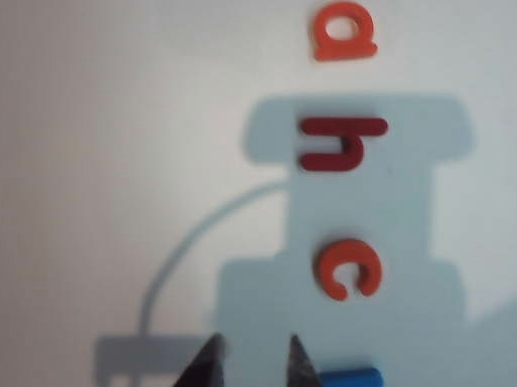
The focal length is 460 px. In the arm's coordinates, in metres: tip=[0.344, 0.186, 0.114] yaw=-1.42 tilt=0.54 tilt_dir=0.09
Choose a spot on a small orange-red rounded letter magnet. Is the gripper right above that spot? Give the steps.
Small orange-red rounded letter magnet: pixel (358, 47)
Where the gripper would land: (268, 259)
Offset right in the image ≈ 0.033 m
Offset up in the image ≈ 0.081 m
Image right, in the arm's axes = (cos(yaw), sin(yaw)) = (cos(-1.42), sin(-1.42)) = (0.150, -0.989)
Image up, in the arm's axes = (-sin(yaw), cos(yaw)) = (0.989, 0.150)
Move = offset right × image right + offset up × image up = 0.033 × (0.150, -0.989) + 0.081 × (0.989, 0.150) = (0.085, -0.020) m
Target = tip + move = (0.344, 0.186) + (0.085, -0.020) = (0.429, 0.166) m
Distance to move = √(0.085² + (-0.020)²) = 0.087 m
Lined up (within 0.02 m)? 0.087 ≥ 0.02, so no
